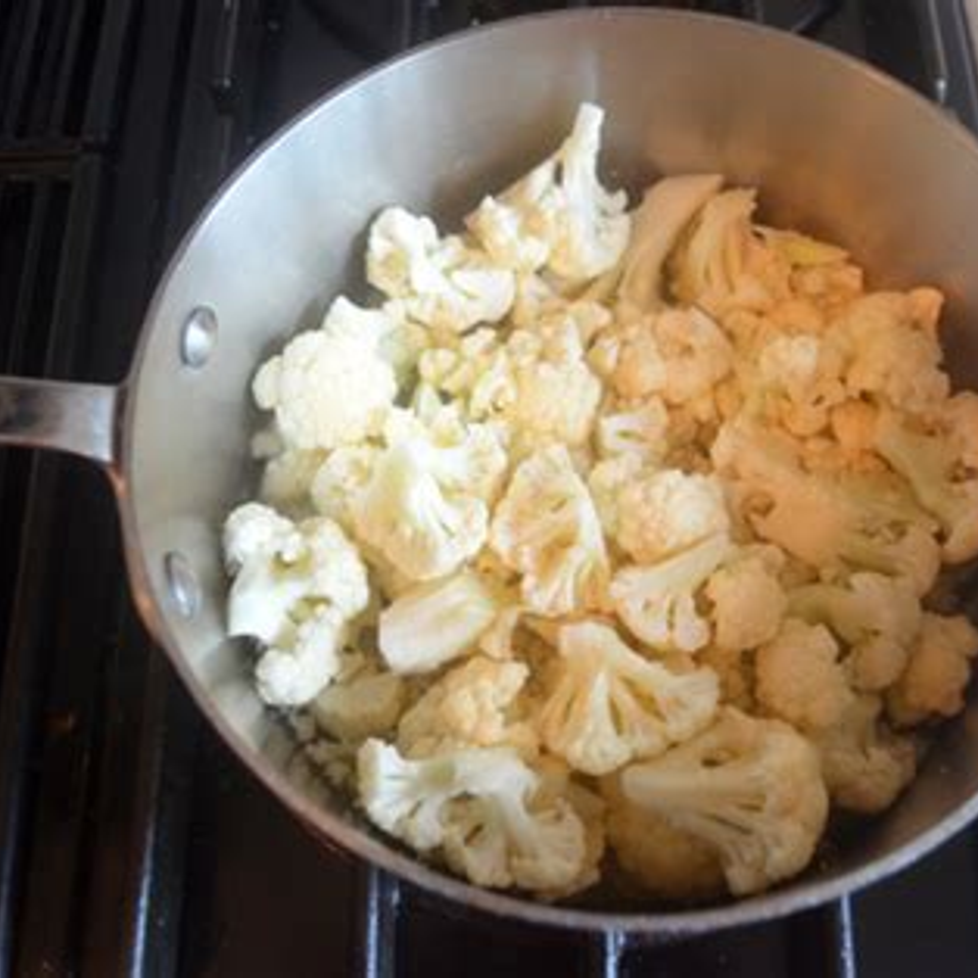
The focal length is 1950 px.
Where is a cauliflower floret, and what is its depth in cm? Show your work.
Pixel: (474, 814)
Opposite edges: (359, 767), (590, 864)
Apparent size = √((590 − 359)² + (864 − 767)²) = 251 px
Actual size ≈ 5.3 cm
Depth = focal length × actual size ÷ apparent size = 1950 × 5.3 ÷ 251 = 41.2 cm
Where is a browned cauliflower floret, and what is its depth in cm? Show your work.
Pixel: (935, 671)
Opposite edges: (904, 724), (963, 618)
Apparent size = √((963 − 904)² + (724 − 618)²) = 121 px
Actual size ≈ 2.7 cm
Depth = focal length × actual size ÷ apparent size = 1950 × 2.7 ÷ 121 = 43.5 cm
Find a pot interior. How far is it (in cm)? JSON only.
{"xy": [649, 126], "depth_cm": 48.9}
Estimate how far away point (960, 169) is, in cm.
45.1
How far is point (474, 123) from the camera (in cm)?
47.9
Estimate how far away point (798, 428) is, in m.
0.46
